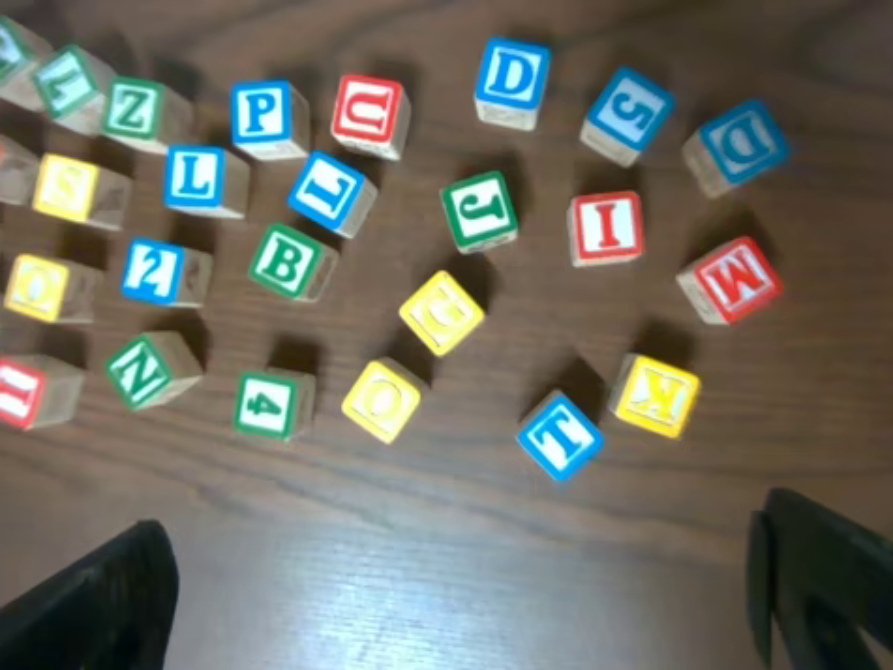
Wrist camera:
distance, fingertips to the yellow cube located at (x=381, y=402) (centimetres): 20
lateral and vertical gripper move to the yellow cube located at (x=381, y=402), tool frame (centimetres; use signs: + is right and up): (-3, -8)
